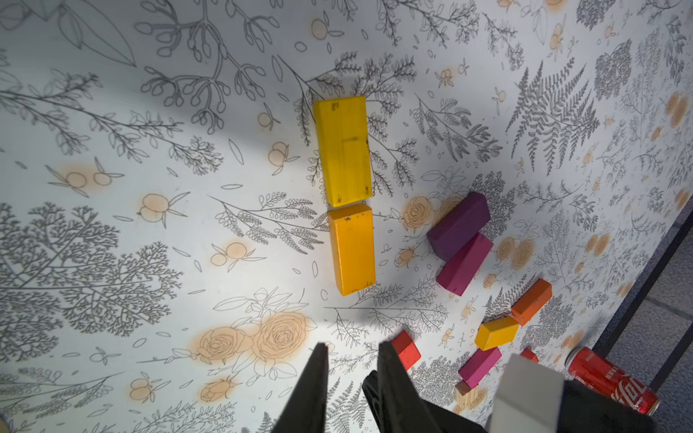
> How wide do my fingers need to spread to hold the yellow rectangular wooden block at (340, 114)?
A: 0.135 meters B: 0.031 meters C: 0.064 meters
B
